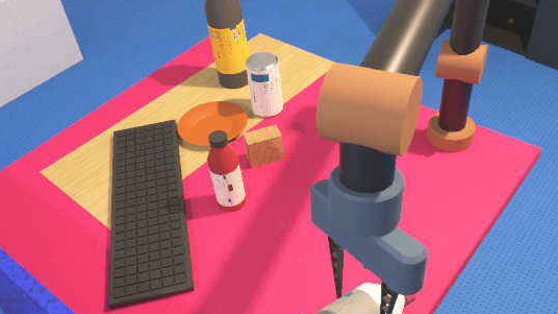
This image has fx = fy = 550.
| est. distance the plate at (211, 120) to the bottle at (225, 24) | 198 millimeters |
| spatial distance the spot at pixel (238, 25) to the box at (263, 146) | 293 millimeters |
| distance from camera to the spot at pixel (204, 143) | 1091 millimeters |
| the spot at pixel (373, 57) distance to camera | 473 millimeters |
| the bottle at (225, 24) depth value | 1139 millimeters |
